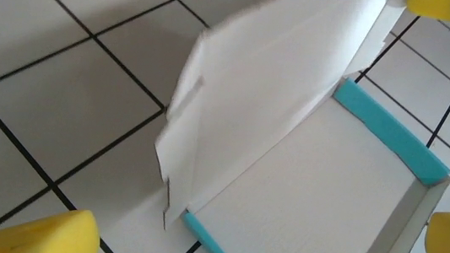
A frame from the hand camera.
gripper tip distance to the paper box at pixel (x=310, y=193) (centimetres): 19.7
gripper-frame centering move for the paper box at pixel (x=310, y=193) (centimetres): 4.3 to the right / 11.8 down
